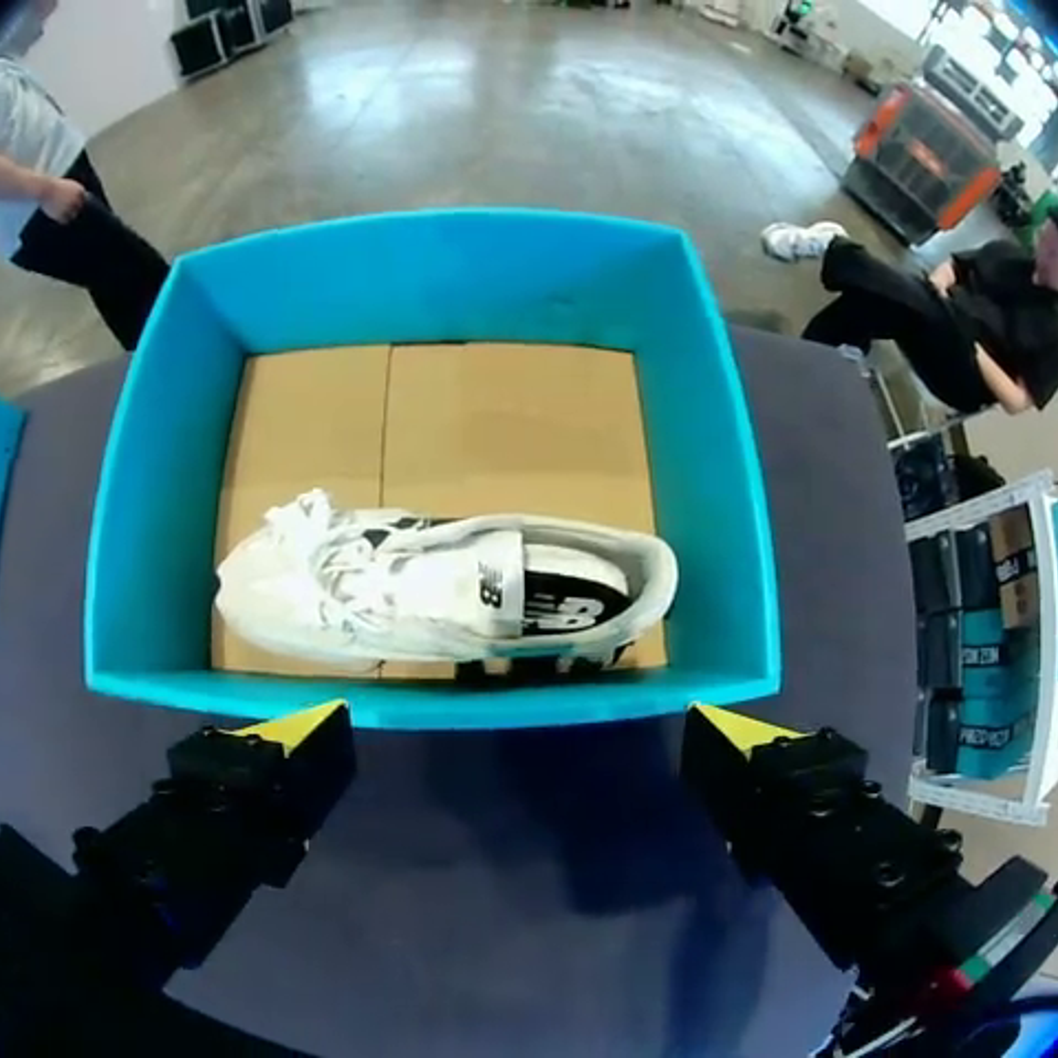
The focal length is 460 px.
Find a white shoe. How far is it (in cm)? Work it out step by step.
Location: (446, 589)
Endpoints: (436, 661), (454, 519)
Size in the image = sqrt((454 - 436)^2 + (661 - 519)^2) = 143 px
Real size ≈ 7.4 cm
Depth = focal length * real size / size in the image = 460 * 7.4 / 143 = 23.8 cm
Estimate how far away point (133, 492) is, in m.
0.214
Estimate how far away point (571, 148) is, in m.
1.585
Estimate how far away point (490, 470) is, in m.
0.348
